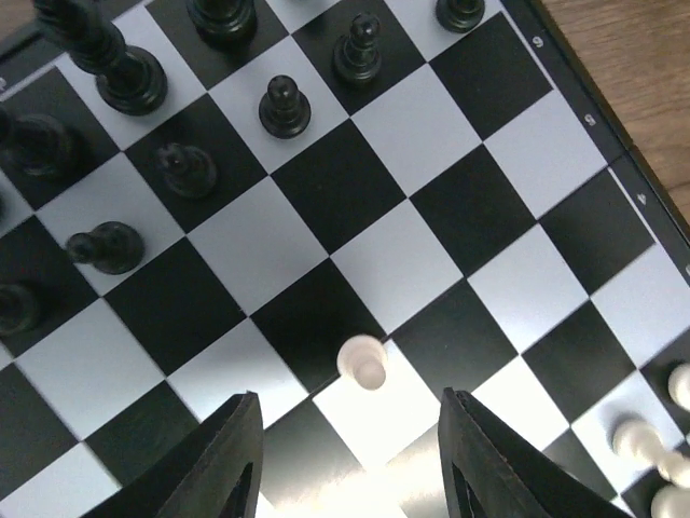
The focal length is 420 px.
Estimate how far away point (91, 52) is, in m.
0.098
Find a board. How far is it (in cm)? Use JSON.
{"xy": [464, 210], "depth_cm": 13.9}
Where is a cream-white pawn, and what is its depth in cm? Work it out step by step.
Location: (362, 358)
Endpoints: (337, 362), (386, 362)
Apparent size = 386 - 337 = 49 px
True size ≈ 1.5 cm
Distance = focal length · true size / apparent size = 420 · 1.5 / 49 = 12.9 cm
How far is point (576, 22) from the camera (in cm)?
15.9
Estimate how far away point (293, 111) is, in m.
0.122
